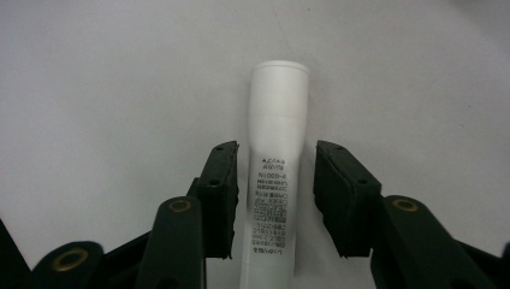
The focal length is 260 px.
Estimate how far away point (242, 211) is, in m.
0.102
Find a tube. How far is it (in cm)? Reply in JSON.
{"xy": [277, 167], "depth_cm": 9.7}
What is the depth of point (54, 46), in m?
0.134
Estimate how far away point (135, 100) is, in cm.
12.8
